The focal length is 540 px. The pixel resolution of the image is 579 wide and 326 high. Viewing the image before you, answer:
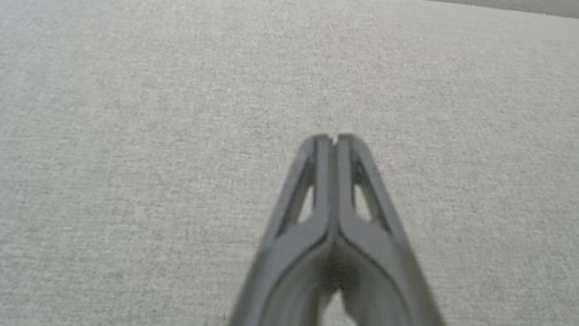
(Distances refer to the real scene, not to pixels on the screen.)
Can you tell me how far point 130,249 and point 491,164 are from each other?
0.186 meters

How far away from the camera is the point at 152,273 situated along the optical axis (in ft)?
0.735

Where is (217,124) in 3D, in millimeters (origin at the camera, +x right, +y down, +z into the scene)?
(-38, -21, 291)

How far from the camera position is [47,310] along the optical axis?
0.210 metres

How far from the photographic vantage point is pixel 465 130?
12.06 inches

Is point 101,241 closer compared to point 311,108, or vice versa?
point 101,241

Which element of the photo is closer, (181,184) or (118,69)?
(181,184)

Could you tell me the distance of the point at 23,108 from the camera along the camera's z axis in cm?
28.9

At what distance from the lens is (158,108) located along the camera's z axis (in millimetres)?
296

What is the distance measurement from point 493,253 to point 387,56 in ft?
0.554

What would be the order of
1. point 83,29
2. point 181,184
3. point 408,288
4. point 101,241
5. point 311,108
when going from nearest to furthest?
1. point 408,288
2. point 101,241
3. point 181,184
4. point 311,108
5. point 83,29

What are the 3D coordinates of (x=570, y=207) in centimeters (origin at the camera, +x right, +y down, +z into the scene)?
(14.4, 2.3, 27.0)

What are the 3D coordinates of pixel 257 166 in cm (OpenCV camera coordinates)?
(-1.6, 0.1, 27.0)

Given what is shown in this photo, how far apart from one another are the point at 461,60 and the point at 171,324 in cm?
26.6

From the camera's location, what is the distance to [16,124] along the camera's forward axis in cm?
27.9

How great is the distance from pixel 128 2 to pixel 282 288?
372 millimetres

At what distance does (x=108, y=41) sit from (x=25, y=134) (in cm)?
9.7

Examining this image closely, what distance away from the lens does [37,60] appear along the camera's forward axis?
1.063 ft

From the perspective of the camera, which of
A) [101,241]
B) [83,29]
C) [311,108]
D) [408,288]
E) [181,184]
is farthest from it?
[83,29]

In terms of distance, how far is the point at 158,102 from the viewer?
30.1cm

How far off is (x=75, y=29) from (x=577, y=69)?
354mm

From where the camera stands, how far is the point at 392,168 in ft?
0.910

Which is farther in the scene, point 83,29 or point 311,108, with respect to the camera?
point 83,29
